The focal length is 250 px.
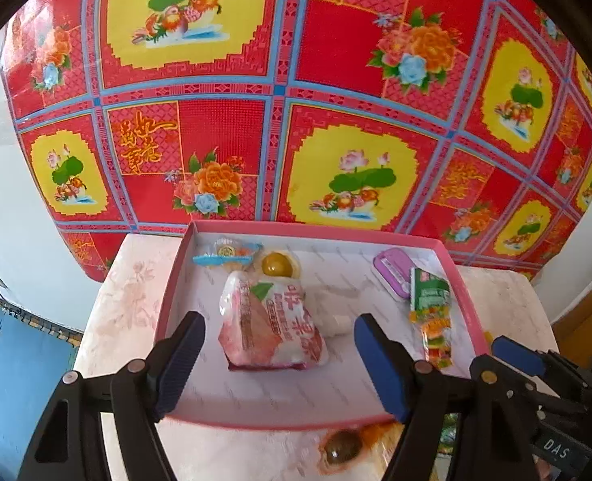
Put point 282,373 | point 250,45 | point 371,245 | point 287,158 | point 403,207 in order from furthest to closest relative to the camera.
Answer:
point 371,245
point 403,207
point 287,158
point 282,373
point 250,45

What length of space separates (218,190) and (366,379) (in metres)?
0.202

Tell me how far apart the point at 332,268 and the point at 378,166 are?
0.108 meters

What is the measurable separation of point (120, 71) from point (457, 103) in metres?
0.262

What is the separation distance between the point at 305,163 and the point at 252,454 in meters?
0.223

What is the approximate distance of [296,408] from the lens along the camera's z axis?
14.9 cm

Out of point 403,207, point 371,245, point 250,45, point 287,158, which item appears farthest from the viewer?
point 371,245

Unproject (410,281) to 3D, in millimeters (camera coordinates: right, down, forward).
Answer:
(114, 40, 227)

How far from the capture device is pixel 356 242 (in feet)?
0.842

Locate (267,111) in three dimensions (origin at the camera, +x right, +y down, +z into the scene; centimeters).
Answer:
(-1.9, -9.3, 16.1)

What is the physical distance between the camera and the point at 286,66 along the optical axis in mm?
137

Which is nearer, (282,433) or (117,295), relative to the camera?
(282,433)

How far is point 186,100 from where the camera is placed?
0.479ft

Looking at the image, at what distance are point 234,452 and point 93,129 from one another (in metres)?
0.275

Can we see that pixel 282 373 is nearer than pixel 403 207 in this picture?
Yes

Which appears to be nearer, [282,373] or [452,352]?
[282,373]

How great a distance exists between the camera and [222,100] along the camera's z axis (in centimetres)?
15.1

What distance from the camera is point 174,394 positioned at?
63 millimetres

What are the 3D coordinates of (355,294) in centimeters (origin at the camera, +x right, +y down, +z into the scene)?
(5.7, 5.1, 22.8)

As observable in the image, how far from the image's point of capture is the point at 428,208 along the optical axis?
9.07 inches

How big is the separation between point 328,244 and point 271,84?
0.537 ft

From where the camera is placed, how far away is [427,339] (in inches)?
7.09

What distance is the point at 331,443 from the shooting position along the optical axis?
0.125m
